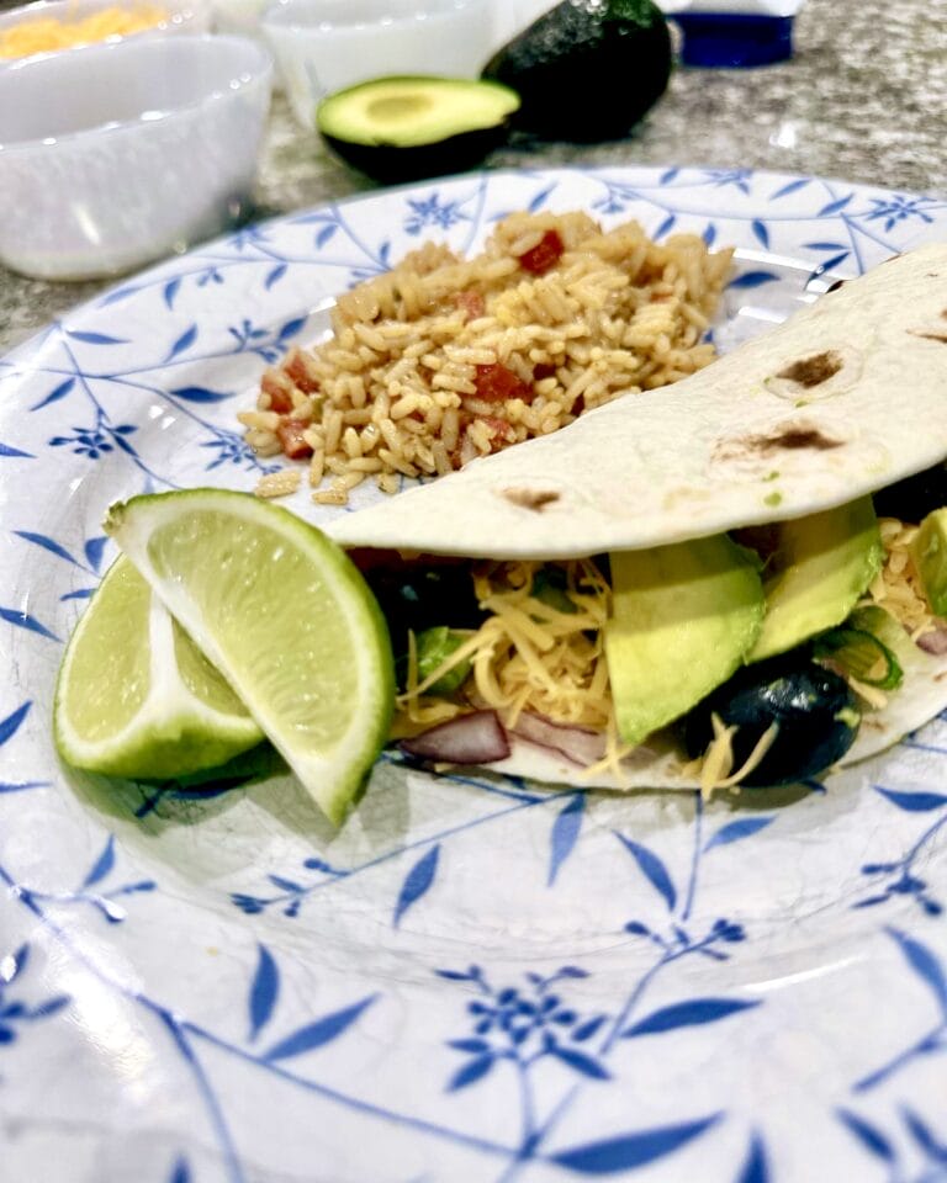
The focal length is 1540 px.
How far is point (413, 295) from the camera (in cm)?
36.6
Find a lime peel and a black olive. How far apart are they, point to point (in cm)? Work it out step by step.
Lime peel: at (273, 625), depth: about 26.5 cm
Black olive: at (786, 705), depth: about 26.5 cm
Difference across the image: about 8.9 cm
Depth difference = 26.5 - 26.5 = 0.0 cm
Distance = sqrt(difference across the image^2 + depth difference^2) = sqrt(8.9^2 + 0.0^2) = 8.9 cm
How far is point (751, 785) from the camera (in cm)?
27.0
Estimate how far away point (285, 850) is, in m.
0.269
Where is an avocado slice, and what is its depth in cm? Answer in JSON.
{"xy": [677, 627], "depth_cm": 27.1}
